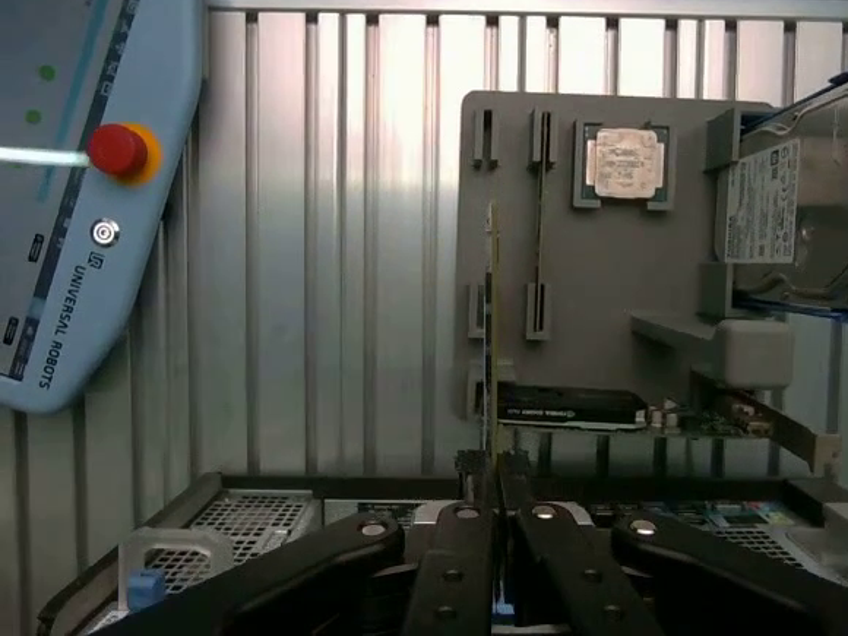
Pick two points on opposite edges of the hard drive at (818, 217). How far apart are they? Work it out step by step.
Real size: about 10.1 cm
Edge pixels: (814, 306), (826, 92)
Size in pixels = sqrt((826 - 814)^2 + (306 - 92)^2) = 214 px
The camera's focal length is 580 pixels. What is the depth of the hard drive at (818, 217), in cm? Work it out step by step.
Depth = focal length * real size / size in pixels = 580 * 10.1 / 214 = 27.4 cm
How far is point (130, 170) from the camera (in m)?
0.33
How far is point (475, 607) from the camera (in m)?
0.08
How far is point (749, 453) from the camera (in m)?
0.39
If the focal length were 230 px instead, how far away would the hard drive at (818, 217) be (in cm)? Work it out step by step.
Depth = focal length * real size / size in pixels = 230 * 10.1 / 214 = 10.9 cm
